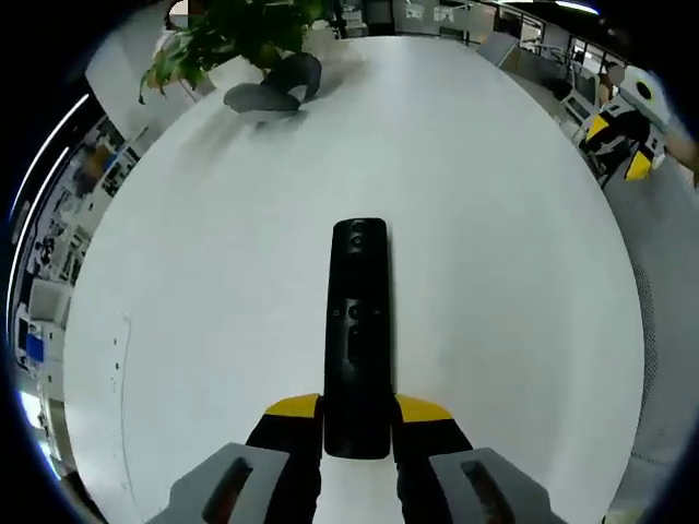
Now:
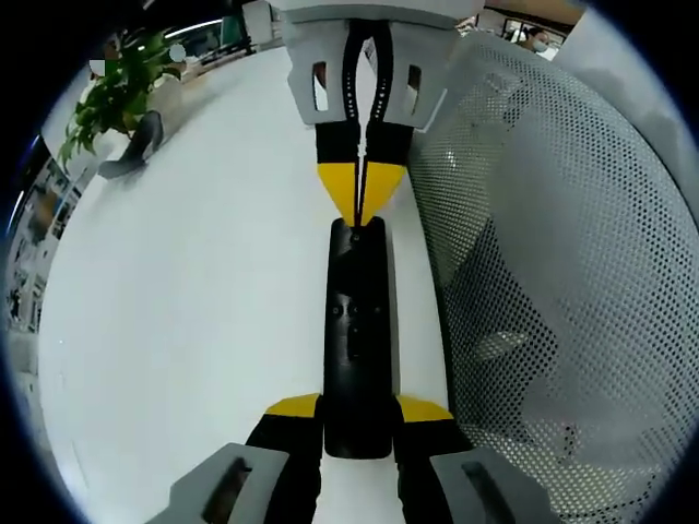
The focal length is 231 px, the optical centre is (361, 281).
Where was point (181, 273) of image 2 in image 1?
[508, 275]
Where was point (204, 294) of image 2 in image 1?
[546, 305]
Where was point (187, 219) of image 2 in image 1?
[479, 205]
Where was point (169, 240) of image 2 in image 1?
[461, 223]
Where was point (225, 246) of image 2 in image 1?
[549, 257]
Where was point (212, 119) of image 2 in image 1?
[397, 89]
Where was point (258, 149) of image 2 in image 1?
[515, 154]
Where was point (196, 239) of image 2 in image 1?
[510, 237]
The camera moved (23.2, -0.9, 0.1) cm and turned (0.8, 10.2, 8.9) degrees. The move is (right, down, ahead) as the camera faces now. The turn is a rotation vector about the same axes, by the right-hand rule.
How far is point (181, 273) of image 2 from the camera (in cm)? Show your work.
Match in image 1: (508, 275)
Lens distortion: too large to triangulate
Estimated depth ~ 15.6 cm
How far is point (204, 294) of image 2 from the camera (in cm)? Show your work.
Match in image 1: (546, 305)
Lens distortion: too large to triangulate
Estimated depth ~ 14.8 cm
